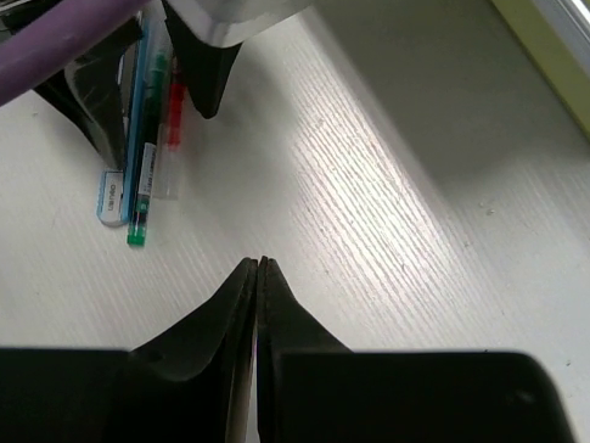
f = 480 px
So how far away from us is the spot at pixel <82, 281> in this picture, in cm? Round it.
About 27 centimetres

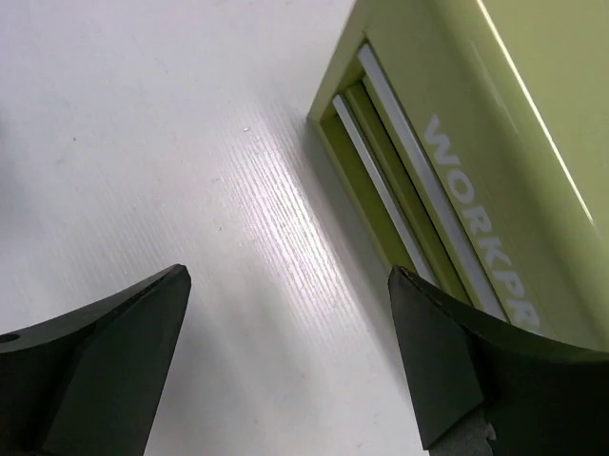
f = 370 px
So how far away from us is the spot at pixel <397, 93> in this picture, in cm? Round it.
About 19 centimetres

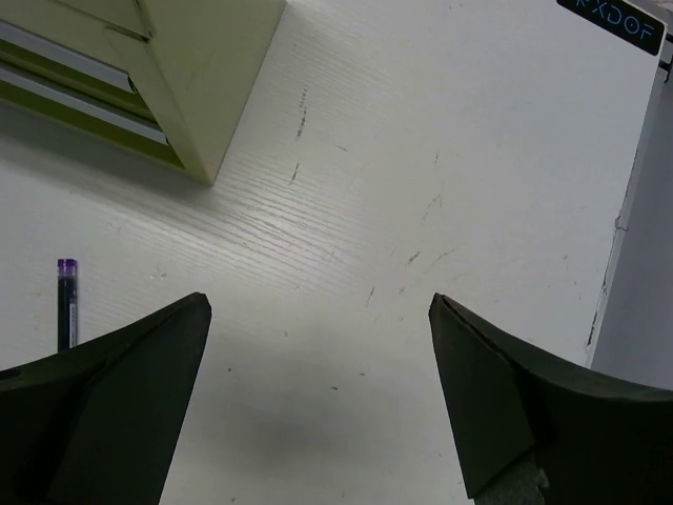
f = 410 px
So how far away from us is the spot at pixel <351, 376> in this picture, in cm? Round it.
About 29 centimetres

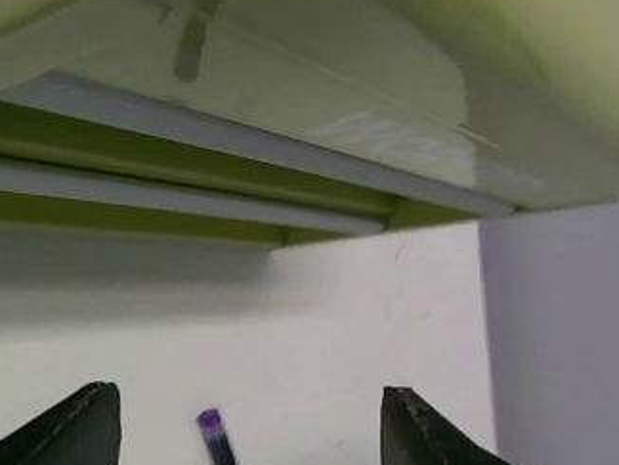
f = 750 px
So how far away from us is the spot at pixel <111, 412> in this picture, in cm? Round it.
About 14 centimetres

